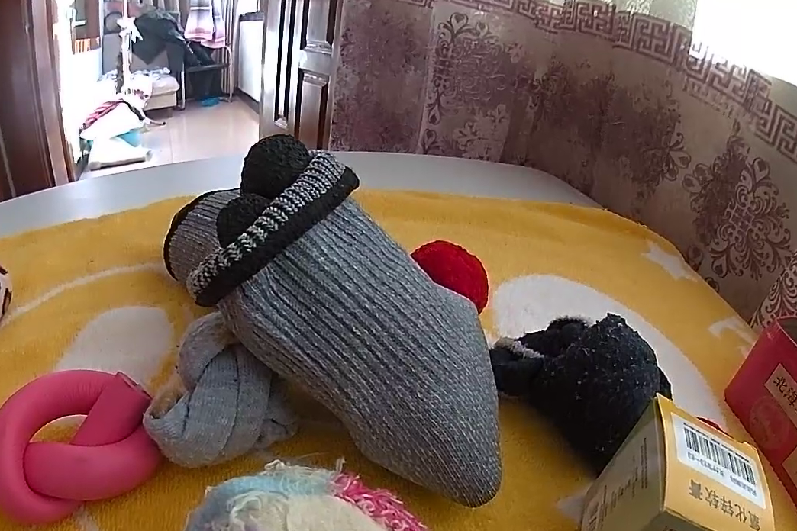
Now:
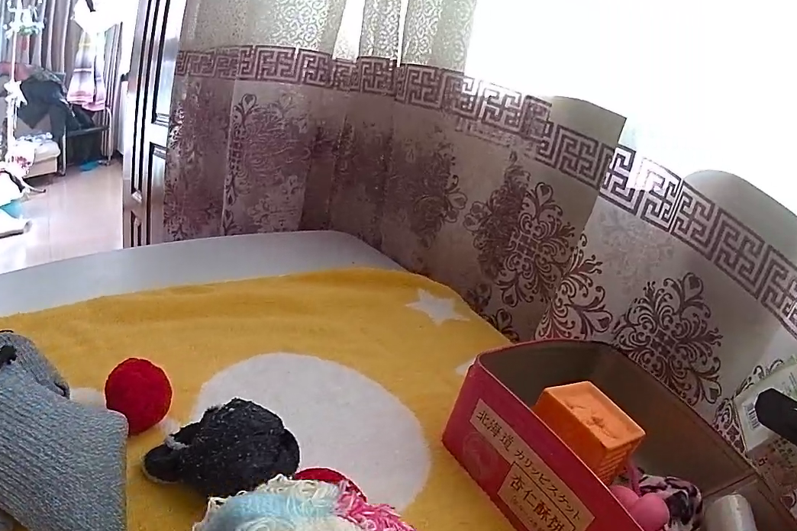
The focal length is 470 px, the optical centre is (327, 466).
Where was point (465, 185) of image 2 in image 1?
[689, 144]
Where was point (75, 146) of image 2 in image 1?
[195, 82]
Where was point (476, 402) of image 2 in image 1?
[775, 366]
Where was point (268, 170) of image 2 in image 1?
[478, 94]
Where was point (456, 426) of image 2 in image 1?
[743, 388]
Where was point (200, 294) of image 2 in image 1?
[443, 201]
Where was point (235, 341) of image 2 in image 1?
[504, 255]
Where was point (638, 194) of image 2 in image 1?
out of view
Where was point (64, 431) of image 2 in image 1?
[438, 298]
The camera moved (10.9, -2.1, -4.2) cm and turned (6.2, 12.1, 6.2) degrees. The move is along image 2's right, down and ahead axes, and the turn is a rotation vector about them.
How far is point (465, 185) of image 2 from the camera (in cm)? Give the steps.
Same point in image 1: (689, 144)
Lens distortion: too large to triangulate
Depth by eye: about 41.2 cm
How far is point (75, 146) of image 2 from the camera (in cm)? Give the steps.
Same point in image 1: (195, 82)
Lens distortion: too large to triangulate
Depth by eye: about 305.1 cm
